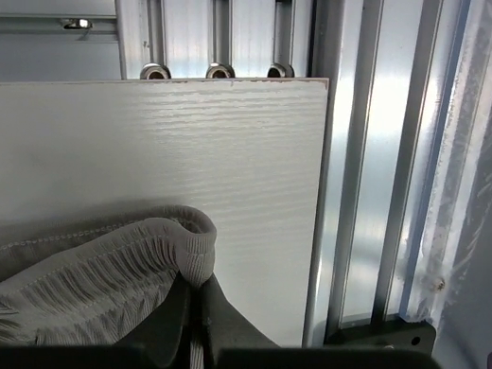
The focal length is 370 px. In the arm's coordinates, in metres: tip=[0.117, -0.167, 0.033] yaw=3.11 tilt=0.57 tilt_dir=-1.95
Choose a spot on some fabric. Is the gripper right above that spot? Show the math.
Fabric: pixel (75, 281)
Going straight down, the gripper lands at: (183, 252)
Offset right in the picture ≈ -0.049 m
Offset up in the picture ≈ -0.005 m
Picture right, in the arm's axes = (cos(yaw), sin(yaw)) = (cos(3.11), sin(3.11)) = (-1.000, 0.032)
Picture up, in the arm's axes = (-sin(yaw), cos(yaw)) = (-0.032, -1.000)
Move = offset right × picture right + offset up × picture up = -0.049 × (-1.000, 0.032) + (-0.005) × (-0.032, -1.000) = (0.049, 0.003) m
Target = tip + move = (0.117, -0.167) + (0.049, 0.003) = (0.166, -0.164) m
Length of the move = √(0.049² + 0.003²) = 0.049 m
Lined up (within 0.02 m)? 0.049 ≥ 0.02, so no
